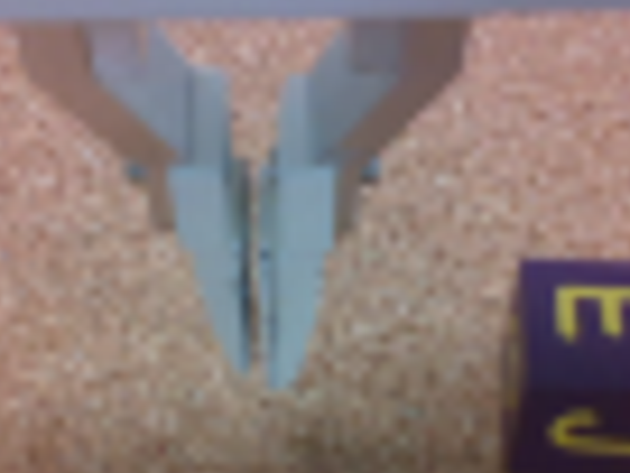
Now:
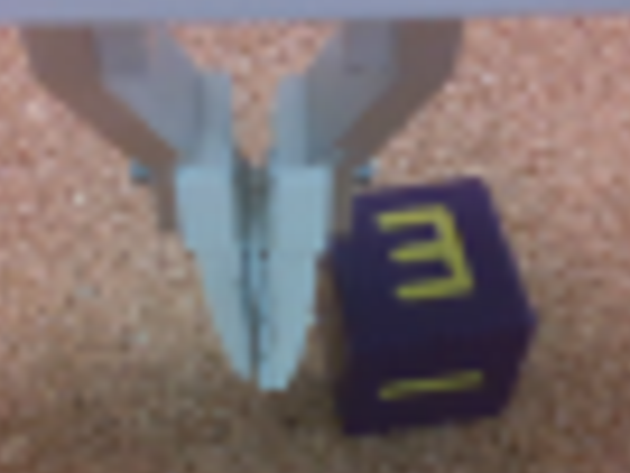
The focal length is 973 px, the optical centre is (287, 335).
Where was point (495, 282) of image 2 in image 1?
out of view
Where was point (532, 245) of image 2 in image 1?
out of view
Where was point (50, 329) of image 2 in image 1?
[397, 454]
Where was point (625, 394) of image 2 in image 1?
out of view
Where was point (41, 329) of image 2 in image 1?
[389, 456]
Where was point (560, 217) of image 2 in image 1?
out of view
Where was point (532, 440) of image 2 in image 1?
out of view
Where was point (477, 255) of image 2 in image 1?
out of view
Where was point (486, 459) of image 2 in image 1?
out of view
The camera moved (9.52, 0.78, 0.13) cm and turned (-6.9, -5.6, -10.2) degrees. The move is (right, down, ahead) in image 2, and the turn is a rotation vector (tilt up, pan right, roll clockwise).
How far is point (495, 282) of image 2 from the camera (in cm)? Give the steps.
Same point in image 1: out of view, so can't triangulate
Estimated depth ≈ 17.6 cm
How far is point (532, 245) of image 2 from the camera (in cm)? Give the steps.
Same point in image 1: out of view, so can't triangulate
Estimated depth ≈ 22.7 cm
